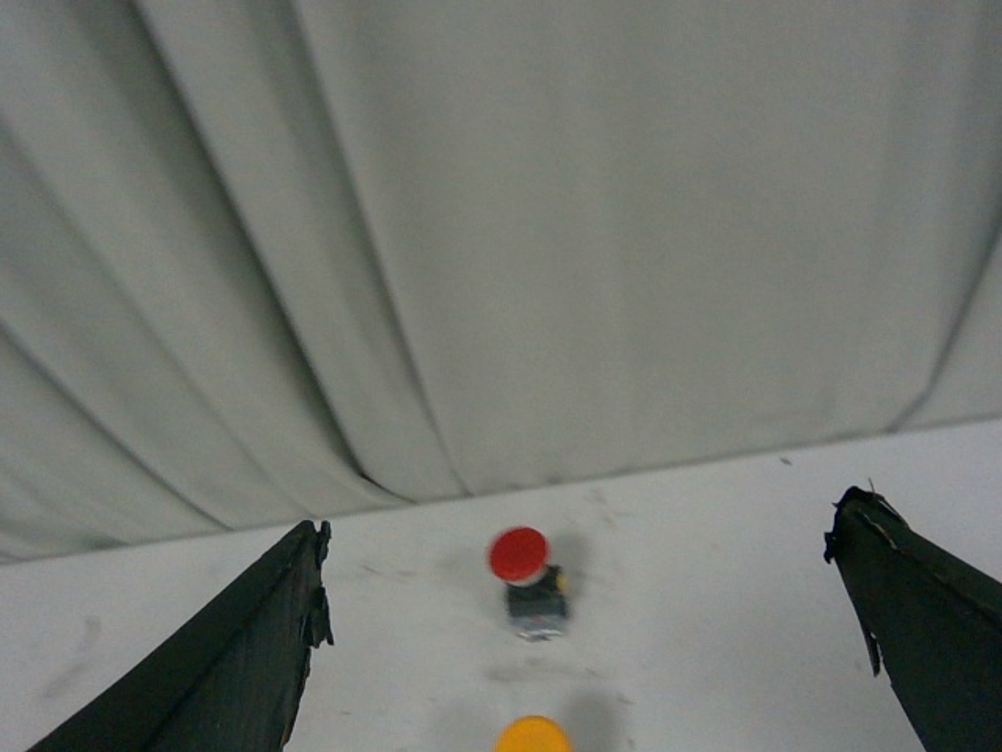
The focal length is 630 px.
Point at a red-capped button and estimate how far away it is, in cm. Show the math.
Location: (520, 552)
Endpoints: (511, 584), (525, 527)
Size in pixels = √((525 - 511)² + (584 - 527)²) = 59 px
Real size ≈ 3.4 cm
Depth = focal length × real size / size in pixels = 630 × 3.4 / 59 = 36.3 cm
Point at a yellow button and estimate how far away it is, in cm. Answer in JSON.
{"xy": [534, 729], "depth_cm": 29.1}
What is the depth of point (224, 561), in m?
0.53
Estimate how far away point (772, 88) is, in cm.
28.2
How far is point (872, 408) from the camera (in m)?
0.43
